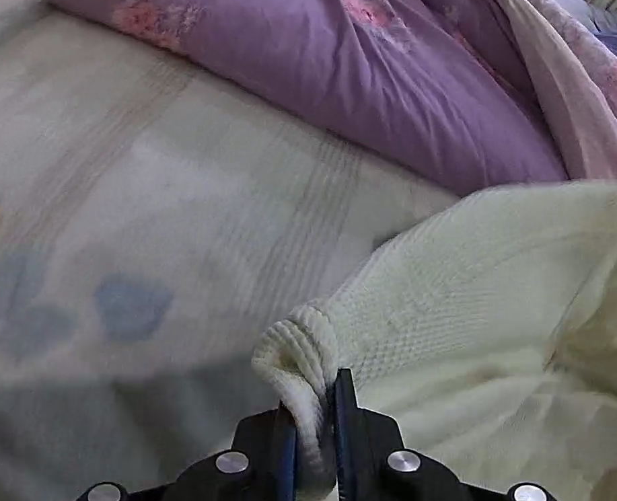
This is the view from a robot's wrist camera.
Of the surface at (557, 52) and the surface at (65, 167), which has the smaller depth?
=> The surface at (65, 167)
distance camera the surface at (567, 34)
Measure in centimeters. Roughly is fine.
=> Roughly 69 cm
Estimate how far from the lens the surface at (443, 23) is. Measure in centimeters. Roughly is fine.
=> Roughly 53 cm
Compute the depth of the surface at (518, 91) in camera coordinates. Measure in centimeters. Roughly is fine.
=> Roughly 51 cm
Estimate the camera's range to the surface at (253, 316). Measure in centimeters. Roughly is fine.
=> Roughly 30 cm
